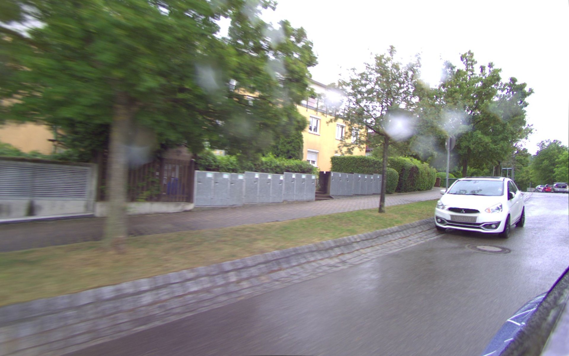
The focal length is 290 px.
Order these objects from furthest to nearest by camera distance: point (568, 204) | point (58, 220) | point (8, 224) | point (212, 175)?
point (568, 204), point (212, 175), point (58, 220), point (8, 224)

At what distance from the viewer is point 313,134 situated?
24092 mm

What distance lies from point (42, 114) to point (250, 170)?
8360 mm

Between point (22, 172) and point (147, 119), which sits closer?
point (147, 119)

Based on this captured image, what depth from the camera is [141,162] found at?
9.20 m

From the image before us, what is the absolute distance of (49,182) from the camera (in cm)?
769

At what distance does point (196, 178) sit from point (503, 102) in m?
12.9

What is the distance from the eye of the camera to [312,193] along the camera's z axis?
46.1ft

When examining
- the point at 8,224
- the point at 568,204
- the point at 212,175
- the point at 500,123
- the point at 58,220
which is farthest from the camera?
the point at 568,204

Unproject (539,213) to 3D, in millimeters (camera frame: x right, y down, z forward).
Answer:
(10210, 1466, 11621)

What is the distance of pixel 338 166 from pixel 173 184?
13.9m

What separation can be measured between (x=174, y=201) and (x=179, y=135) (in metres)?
5.56

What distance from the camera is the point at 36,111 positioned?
3.69 meters

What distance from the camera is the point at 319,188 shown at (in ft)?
52.5

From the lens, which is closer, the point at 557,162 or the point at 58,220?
the point at 58,220

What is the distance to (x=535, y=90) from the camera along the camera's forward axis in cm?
1286

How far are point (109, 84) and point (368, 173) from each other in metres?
15.9

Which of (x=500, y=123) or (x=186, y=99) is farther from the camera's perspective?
(x=500, y=123)

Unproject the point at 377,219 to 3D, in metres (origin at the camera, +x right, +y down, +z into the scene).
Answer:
(2.70, 1.18, 8.16)

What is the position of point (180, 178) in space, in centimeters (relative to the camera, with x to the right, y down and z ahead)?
(-343, 13, 1012)

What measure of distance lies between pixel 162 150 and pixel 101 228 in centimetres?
320

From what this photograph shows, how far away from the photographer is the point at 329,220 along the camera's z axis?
25.7ft

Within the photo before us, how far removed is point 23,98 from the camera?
3497 mm
